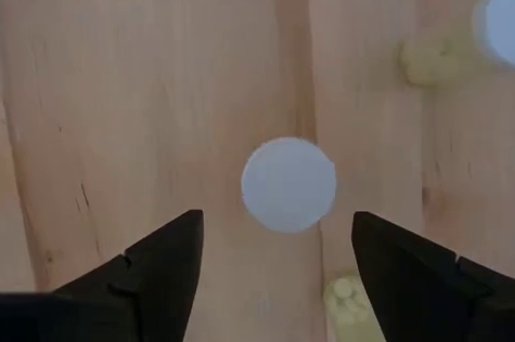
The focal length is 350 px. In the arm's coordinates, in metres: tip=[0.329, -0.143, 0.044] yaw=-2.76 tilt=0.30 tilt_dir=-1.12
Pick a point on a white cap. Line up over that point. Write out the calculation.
White cap: at (287, 180)
Going straight down, the gripper lands at: (283, 229)
Gap right in the image ≈ 0.001 m
Gap up in the image ≈ 0.016 m
Image right, in the arm's axes = (cos(yaw), sin(yaw)) = (cos(-2.76), sin(-2.76)) = (-0.928, -0.372)
Image up, in the arm's axes = (-sin(yaw), cos(yaw)) = (0.372, -0.928)
Move = gap right × image right + gap up × image up = 0.001 × (-0.928, -0.372) + 0.016 × (0.372, -0.928) = (0.005, -0.015) m
Goal = tip + move = (0.329, -0.143) + (0.005, -0.015) = (0.334, -0.158) m
Length of the move = √(0.005² + (-0.015)²) = 0.016 m
Lined up to begin with (within 0.02 m)? 0.016 < 0.02, so yes
